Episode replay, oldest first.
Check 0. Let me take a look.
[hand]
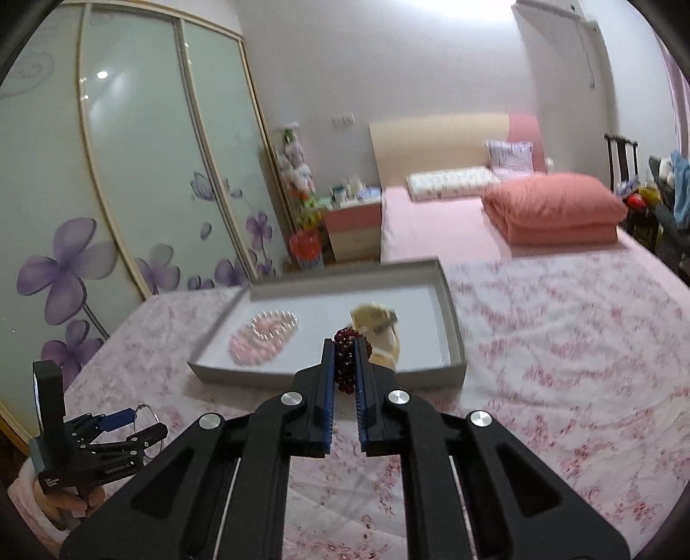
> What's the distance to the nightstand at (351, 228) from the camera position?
2.02 m.
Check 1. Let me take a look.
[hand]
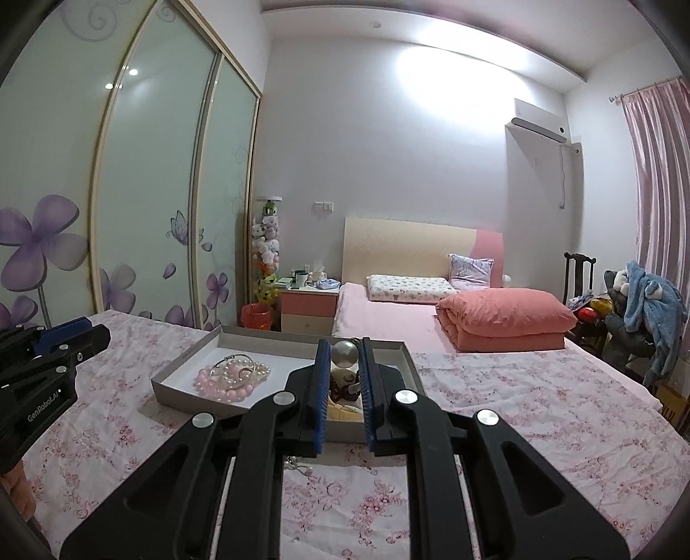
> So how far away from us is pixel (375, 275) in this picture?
2.25 m.
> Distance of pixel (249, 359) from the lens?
0.40 m.
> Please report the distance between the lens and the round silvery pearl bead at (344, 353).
0.12 m.
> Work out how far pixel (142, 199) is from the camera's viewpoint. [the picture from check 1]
0.97 m.
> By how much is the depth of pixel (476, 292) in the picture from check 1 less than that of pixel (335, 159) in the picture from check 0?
0.77 m.
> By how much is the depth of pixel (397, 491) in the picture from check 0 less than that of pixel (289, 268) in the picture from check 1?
2.20 m.
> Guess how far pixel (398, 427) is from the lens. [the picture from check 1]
0.07 m.
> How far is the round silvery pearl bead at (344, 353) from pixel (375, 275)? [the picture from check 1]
2.15 m.
